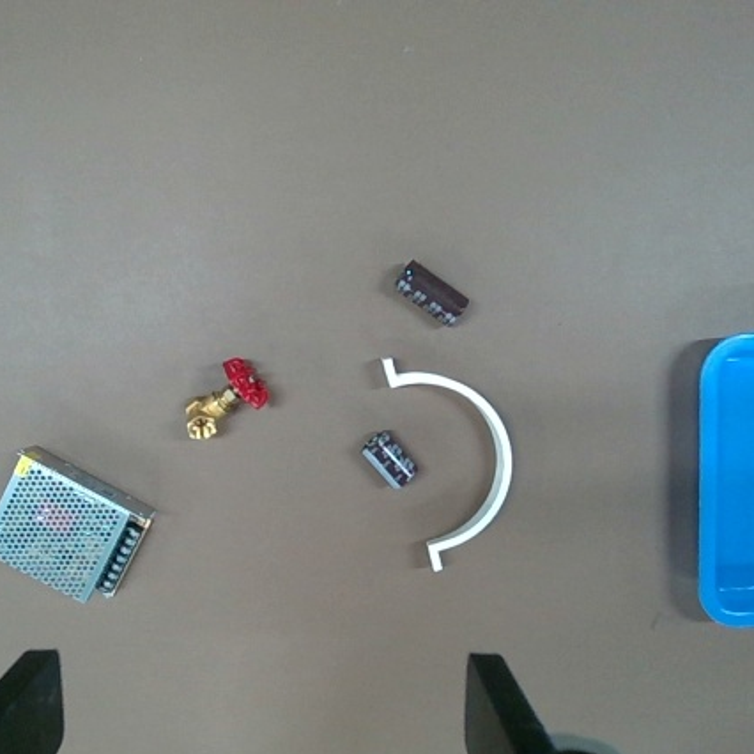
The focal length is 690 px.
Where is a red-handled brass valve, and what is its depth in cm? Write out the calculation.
Location: (248, 388)
Opposite edges: (188, 416), (257, 376)
Size in pixels = √((257 − 188)² + (416 − 376)²) = 80 px
Physical size ≈ 7.2 cm
Depth = focal length × physical size / size in pixels = 690 × 7.2 / 80 = 62.1 cm
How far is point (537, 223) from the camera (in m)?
0.602
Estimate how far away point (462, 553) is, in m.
0.644
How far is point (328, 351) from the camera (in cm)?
62.2
